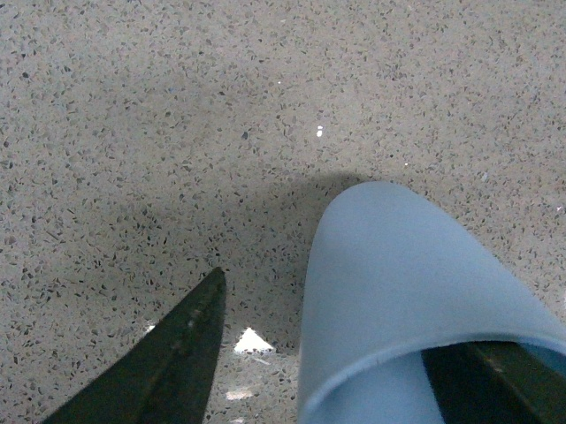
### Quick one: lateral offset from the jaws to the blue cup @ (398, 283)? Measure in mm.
right: 18 mm

